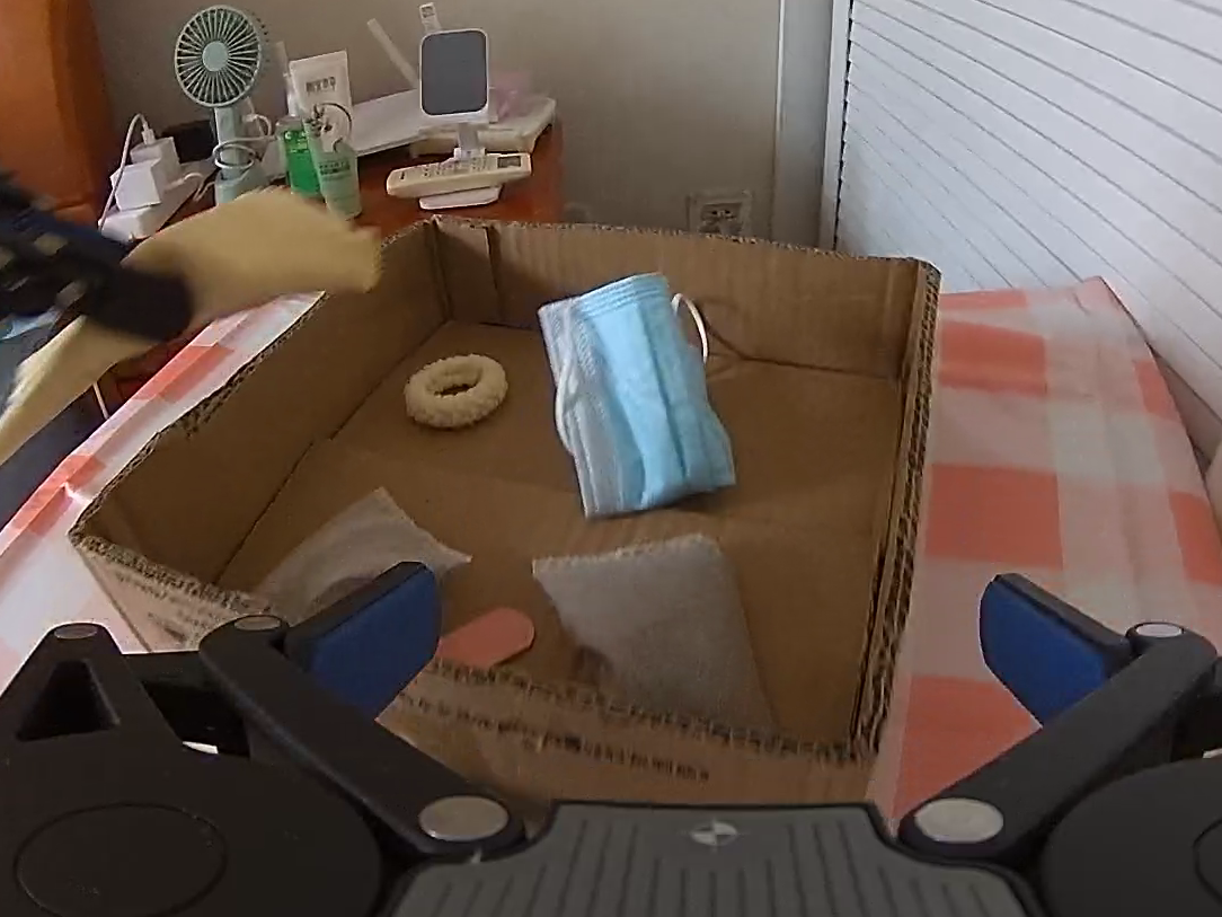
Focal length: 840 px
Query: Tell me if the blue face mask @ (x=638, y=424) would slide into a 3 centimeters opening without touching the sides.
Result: no
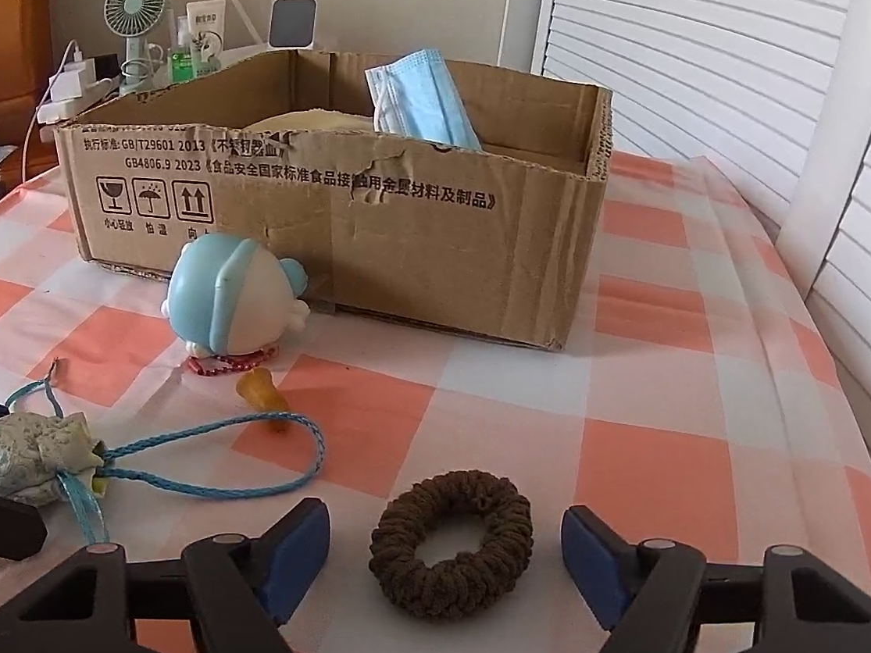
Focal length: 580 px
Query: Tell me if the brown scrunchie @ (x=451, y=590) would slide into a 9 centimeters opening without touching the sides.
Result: yes
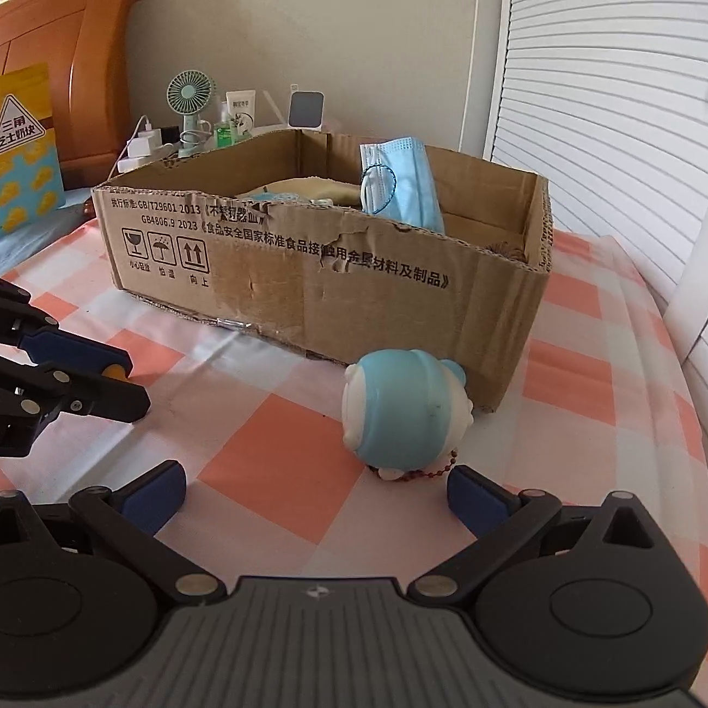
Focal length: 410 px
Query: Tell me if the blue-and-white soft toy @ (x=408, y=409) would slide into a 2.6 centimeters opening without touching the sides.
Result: no
